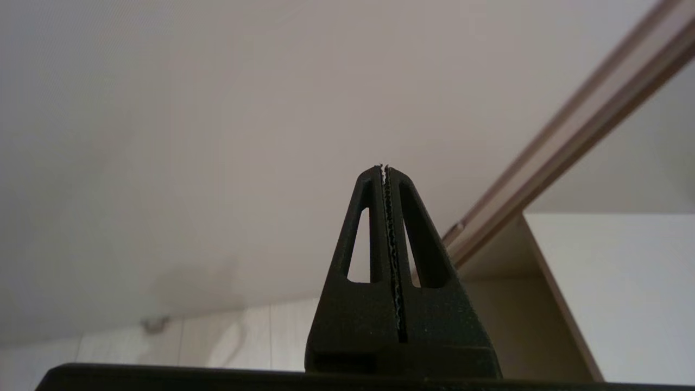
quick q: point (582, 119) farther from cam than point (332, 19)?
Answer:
yep
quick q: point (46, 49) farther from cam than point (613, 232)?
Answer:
nope
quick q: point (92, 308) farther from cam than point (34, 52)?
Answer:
yep
